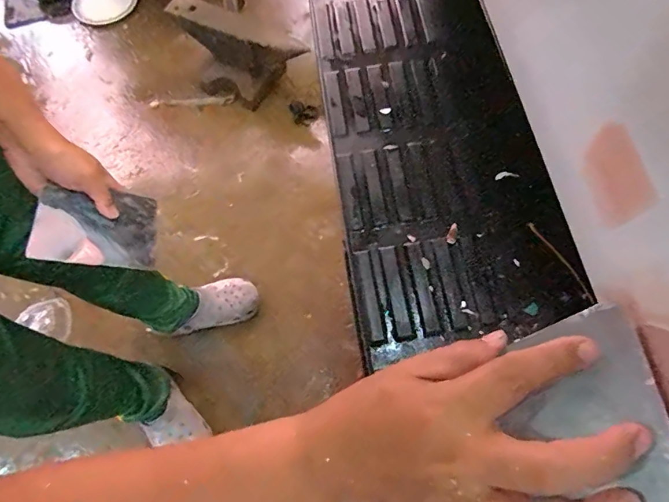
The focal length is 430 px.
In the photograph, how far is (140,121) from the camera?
1527 mm

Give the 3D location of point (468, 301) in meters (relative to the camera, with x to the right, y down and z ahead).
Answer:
(0.100, 0.037, 0.323)

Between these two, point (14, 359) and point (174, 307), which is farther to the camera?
point (174, 307)

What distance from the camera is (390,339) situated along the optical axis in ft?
1.036

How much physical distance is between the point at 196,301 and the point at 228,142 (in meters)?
0.625

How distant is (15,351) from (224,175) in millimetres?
914

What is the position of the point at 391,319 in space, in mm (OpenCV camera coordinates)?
(42, 51, 323)

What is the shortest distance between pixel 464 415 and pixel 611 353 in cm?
8.3

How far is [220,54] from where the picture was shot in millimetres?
1473

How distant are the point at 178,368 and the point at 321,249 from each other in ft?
1.691

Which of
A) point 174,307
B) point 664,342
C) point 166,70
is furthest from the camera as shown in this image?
point 166,70

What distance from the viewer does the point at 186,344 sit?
1176 millimetres

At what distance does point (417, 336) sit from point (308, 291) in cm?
96.5

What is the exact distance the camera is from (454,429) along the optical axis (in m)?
0.219

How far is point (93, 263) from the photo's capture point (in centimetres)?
51.9

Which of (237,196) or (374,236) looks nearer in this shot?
(374,236)

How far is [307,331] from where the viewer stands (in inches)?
47.78

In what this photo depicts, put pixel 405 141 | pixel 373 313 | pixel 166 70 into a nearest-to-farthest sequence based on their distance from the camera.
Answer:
1. pixel 373 313
2. pixel 405 141
3. pixel 166 70

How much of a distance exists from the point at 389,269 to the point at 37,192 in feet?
1.408

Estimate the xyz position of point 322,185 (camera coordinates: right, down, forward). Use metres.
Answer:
(-0.038, -0.207, 1.363)

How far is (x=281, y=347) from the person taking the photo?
46.68 inches

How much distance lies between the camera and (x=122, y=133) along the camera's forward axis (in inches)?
59.40
